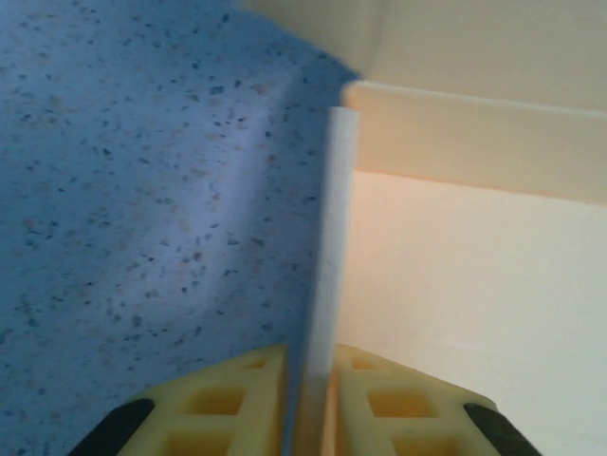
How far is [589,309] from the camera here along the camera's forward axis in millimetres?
110

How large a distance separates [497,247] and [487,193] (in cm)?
1.7

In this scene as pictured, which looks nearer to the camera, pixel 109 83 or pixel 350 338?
pixel 350 338

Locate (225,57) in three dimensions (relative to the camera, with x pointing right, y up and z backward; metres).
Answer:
(-0.028, 0.061, -0.132)

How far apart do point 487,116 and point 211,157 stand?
0.285 ft

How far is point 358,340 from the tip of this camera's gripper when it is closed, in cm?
2.6

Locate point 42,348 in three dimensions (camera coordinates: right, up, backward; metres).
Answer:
(-0.087, -0.040, -0.122)

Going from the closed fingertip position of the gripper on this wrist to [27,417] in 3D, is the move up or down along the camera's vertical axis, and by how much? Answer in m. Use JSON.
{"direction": "down", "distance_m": 0.027}

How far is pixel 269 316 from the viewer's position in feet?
0.390

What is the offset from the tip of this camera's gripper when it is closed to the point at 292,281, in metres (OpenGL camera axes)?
(-0.005, 0.017, -0.027)

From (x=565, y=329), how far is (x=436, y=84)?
3.41 inches

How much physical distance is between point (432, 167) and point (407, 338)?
0.054m

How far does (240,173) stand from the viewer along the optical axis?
12.6 cm

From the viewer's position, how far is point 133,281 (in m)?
0.123

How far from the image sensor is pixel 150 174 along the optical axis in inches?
5.03

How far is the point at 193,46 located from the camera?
13.4cm

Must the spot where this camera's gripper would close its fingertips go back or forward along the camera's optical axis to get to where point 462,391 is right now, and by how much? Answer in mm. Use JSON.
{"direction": "back", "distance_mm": 27}

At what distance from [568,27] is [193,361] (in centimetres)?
16.5

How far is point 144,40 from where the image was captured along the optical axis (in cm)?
13.5

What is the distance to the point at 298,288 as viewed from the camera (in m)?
0.120

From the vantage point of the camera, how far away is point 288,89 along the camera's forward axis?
0.424 ft

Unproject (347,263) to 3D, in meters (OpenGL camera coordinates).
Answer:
(0.014, -0.011, -0.117)

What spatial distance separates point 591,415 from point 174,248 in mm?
138
